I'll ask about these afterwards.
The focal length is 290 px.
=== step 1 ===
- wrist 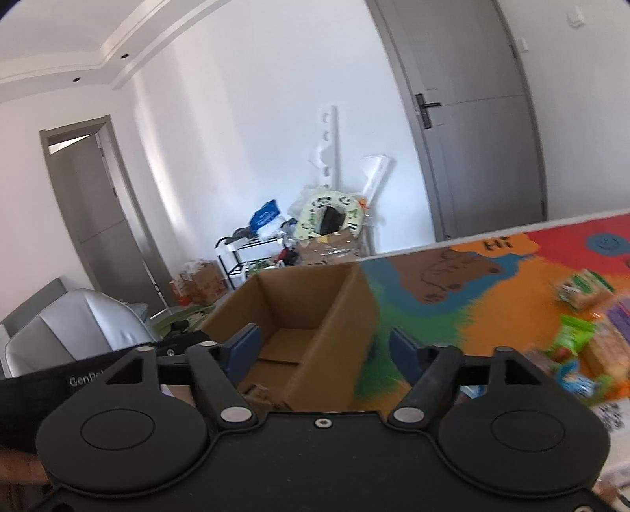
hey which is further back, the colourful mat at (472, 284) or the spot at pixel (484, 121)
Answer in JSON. {"value": "spot at pixel (484, 121)"}
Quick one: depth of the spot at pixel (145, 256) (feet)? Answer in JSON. {"value_ft": 8.2}
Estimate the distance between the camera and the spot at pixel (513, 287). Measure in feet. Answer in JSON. {"value_ft": 1.2}
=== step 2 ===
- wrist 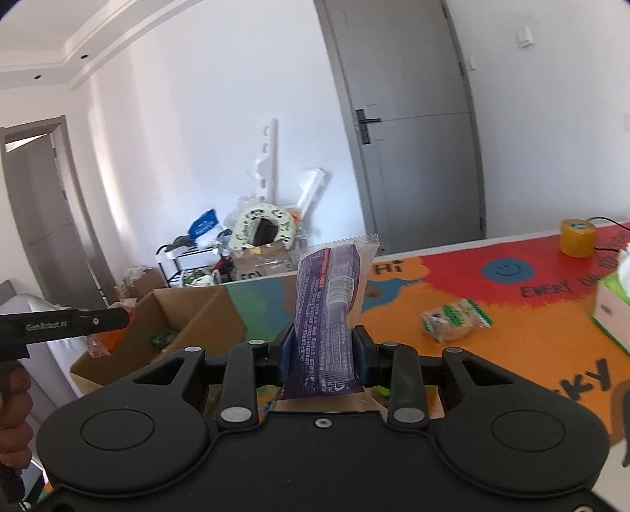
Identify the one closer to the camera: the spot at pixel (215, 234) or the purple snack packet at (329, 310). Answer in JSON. {"value": "purple snack packet at (329, 310)"}
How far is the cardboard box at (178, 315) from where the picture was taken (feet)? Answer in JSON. {"value_ft": 1.4}
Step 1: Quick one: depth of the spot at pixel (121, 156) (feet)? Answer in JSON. {"value_ft": 7.2}
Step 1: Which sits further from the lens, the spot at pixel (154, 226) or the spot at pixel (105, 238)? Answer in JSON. {"value": "spot at pixel (154, 226)"}
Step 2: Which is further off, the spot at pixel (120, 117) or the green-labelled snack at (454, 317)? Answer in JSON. {"value": "spot at pixel (120, 117)"}
